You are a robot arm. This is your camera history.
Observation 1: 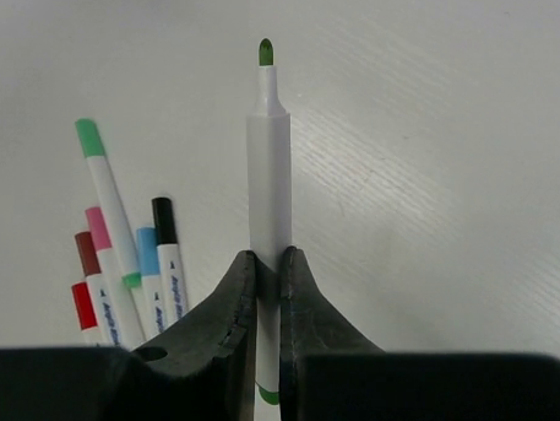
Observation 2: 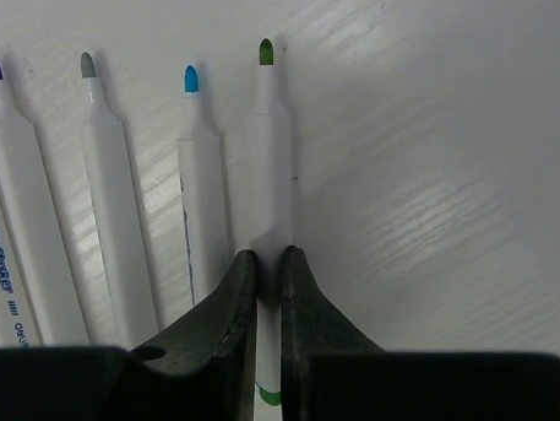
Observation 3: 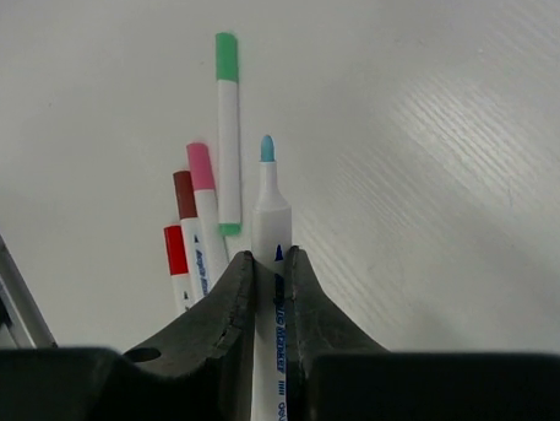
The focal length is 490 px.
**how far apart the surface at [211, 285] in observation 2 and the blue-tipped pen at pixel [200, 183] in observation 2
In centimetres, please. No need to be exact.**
3cm.

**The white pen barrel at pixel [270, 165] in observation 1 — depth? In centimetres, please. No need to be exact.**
13cm.

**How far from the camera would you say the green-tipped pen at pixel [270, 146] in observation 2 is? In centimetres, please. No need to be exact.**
15cm.

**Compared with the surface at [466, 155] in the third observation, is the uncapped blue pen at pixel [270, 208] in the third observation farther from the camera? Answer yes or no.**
No.

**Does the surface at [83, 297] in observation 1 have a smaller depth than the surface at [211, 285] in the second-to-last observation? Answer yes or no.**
No.

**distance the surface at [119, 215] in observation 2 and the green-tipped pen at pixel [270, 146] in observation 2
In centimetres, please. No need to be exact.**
5cm.

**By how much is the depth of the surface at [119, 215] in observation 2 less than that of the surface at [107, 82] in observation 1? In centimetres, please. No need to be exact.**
19cm.

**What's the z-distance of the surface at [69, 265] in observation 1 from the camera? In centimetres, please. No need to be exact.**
33cm.

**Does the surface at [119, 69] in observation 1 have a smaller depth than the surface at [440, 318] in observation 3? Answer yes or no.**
No.

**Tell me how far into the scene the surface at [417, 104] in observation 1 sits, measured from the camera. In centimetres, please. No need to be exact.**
26cm.

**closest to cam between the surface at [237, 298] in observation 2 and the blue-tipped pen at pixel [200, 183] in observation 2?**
The surface at [237, 298] in observation 2.

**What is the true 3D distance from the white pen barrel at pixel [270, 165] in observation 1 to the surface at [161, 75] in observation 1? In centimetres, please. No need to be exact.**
22cm.

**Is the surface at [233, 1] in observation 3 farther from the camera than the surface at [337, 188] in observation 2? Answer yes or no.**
Yes.

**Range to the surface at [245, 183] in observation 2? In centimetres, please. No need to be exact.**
15cm.

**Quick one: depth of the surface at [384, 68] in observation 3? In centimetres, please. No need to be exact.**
25cm.

